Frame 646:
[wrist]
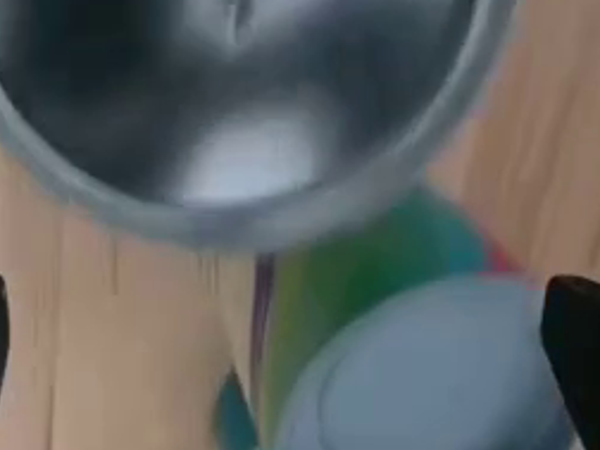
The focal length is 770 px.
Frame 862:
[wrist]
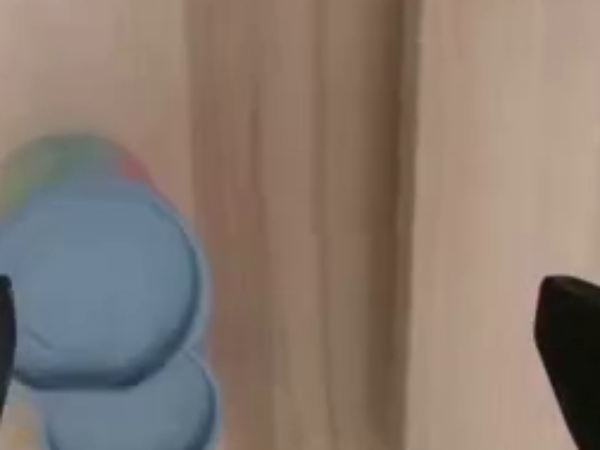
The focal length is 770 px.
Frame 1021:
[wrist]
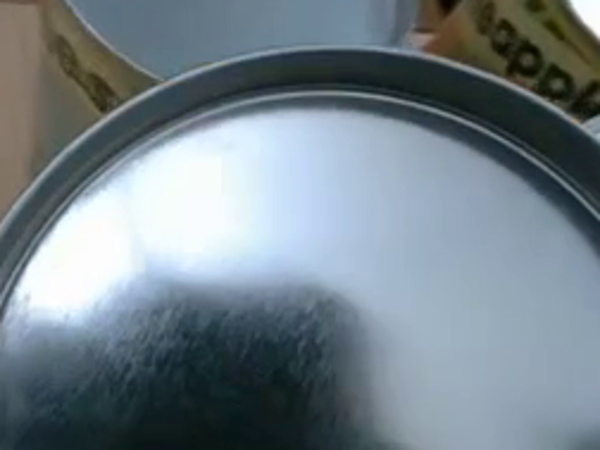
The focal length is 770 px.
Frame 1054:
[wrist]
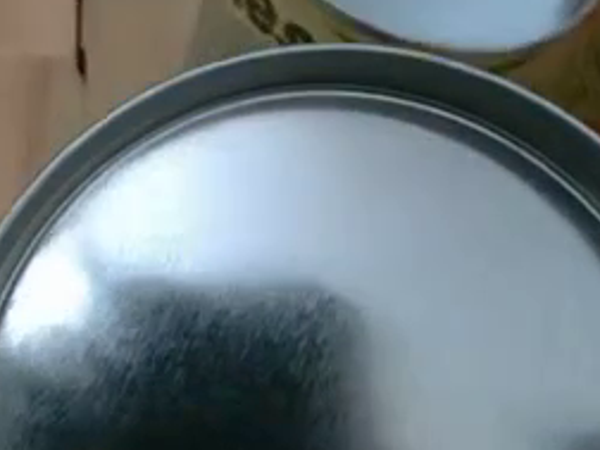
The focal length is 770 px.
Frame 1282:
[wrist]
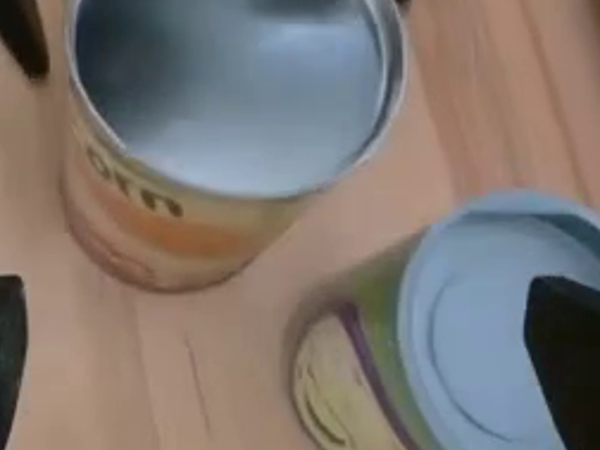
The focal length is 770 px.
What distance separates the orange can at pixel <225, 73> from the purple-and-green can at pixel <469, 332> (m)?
Approximately 0.080 m.
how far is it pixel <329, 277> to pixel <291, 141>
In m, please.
Approximately 0.124 m.
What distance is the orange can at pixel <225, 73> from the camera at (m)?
Approximately 0.136 m.
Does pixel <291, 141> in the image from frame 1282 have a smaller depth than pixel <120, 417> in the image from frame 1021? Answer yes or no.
No.
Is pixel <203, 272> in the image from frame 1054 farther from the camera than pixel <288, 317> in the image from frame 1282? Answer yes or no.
No.
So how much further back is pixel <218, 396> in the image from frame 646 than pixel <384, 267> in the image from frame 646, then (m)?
Approximately 0.104 m.
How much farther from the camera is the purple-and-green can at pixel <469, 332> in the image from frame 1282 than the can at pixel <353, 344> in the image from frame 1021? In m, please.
0.096 m.
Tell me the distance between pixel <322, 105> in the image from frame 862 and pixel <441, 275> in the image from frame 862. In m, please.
Approximately 0.079 m.
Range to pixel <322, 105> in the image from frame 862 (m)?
Approximately 0.303 m.
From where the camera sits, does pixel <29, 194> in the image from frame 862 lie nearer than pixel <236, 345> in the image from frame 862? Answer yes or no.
Yes.
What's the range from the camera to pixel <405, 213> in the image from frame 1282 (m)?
Approximately 0.266 m.
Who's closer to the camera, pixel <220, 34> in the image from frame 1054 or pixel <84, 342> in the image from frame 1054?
Pixel <84, 342> in the image from frame 1054.
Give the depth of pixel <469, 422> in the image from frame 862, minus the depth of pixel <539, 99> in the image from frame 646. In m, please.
0.098 m.
